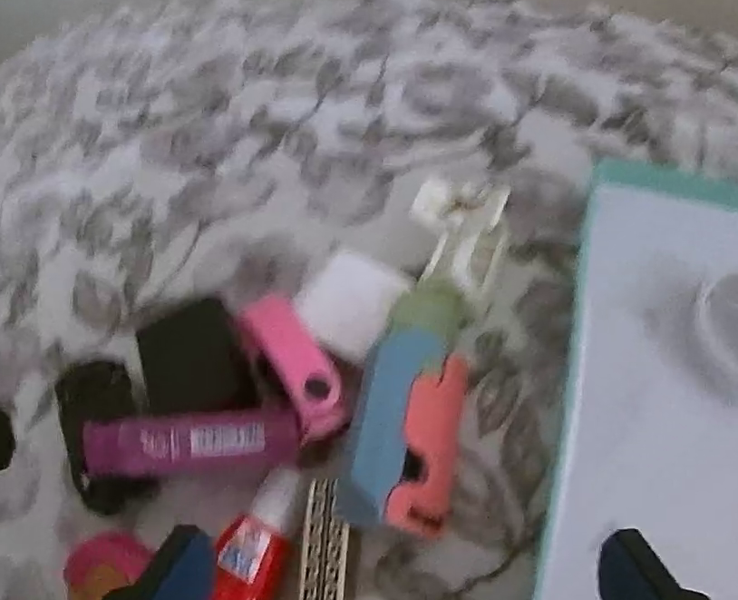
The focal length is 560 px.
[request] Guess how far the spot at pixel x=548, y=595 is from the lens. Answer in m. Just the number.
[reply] 0.158
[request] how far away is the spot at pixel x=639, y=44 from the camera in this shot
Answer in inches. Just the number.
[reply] 14.3
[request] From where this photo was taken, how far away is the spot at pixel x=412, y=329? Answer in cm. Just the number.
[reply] 19.8
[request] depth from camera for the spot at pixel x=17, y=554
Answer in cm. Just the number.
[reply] 19.8
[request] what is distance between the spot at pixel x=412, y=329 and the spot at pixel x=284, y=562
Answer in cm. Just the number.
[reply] 9.3
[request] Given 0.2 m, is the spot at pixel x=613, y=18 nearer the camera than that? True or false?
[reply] false
